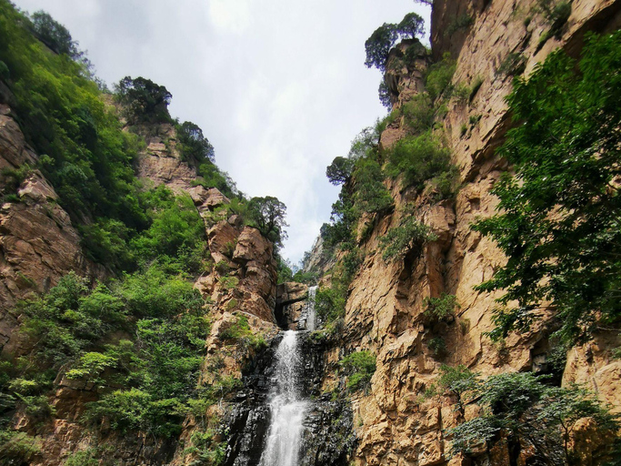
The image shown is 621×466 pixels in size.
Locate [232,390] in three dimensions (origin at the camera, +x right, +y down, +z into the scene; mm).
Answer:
(-4233, 8536, 16917)

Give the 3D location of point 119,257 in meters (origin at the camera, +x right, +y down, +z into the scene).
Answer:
(-14.64, 1.85, 23.83)

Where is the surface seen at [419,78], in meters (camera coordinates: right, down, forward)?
(9.03, -12.76, 26.15)

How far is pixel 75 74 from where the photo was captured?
116 ft

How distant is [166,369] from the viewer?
1695cm

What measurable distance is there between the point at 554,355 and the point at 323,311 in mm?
16097

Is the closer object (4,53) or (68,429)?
(68,429)

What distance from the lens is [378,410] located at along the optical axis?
12.6m

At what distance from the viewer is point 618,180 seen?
6.91 metres

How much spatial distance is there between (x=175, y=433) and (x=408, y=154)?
62.9 feet

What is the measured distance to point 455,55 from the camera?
71.6 feet

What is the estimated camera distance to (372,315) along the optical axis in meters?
16.8

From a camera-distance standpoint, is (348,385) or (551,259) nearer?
(551,259)

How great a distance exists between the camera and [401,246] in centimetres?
1507

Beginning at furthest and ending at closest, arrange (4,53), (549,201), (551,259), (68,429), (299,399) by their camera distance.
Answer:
(4,53) > (299,399) > (68,429) > (551,259) > (549,201)

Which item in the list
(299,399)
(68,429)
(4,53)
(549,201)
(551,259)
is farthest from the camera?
(4,53)

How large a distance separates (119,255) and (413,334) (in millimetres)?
21935

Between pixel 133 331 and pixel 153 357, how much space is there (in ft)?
8.17

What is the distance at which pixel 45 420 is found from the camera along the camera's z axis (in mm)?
13231

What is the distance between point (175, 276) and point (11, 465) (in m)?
14.2

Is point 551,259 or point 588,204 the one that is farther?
point 551,259

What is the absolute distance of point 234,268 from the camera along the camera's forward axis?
26.6 metres

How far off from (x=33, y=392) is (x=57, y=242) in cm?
847
